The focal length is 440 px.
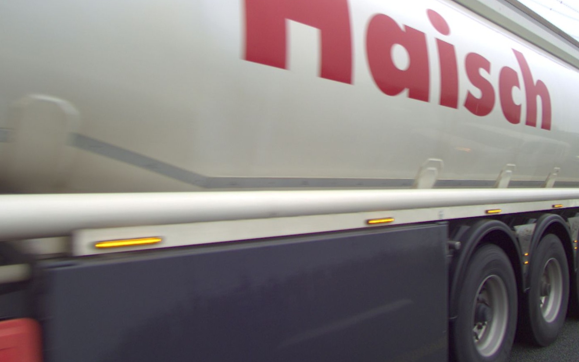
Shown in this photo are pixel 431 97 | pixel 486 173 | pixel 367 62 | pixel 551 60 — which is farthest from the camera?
pixel 551 60

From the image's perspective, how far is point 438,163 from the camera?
3153 millimetres

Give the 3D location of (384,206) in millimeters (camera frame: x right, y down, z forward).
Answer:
(556, 145, 2551)

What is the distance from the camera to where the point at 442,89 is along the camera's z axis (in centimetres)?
282

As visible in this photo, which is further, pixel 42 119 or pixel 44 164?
pixel 44 164

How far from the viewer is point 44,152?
1537 mm

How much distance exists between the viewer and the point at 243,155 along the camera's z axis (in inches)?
74.9

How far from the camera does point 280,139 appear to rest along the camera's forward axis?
200cm

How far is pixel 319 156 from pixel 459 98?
1.31 m

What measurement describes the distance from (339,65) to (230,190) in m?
0.90

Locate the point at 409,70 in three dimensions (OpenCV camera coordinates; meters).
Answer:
(0.70, -0.62, 2.54)

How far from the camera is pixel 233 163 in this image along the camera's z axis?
1.92 meters

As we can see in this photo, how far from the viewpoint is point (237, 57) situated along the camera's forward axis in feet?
5.63

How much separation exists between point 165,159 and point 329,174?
3.48 feet

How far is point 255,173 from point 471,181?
226cm

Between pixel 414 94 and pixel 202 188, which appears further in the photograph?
pixel 414 94

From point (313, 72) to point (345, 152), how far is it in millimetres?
535

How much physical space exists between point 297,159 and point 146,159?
76 cm

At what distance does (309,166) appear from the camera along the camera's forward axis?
2315 mm

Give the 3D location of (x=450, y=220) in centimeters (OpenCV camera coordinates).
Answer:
(122, 29, 332)

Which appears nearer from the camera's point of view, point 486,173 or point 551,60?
point 486,173

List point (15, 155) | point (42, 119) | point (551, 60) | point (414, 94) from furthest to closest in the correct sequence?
point (551, 60)
point (414, 94)
point (15, 155)
point (42, 119)

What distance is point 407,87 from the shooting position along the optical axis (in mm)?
2503
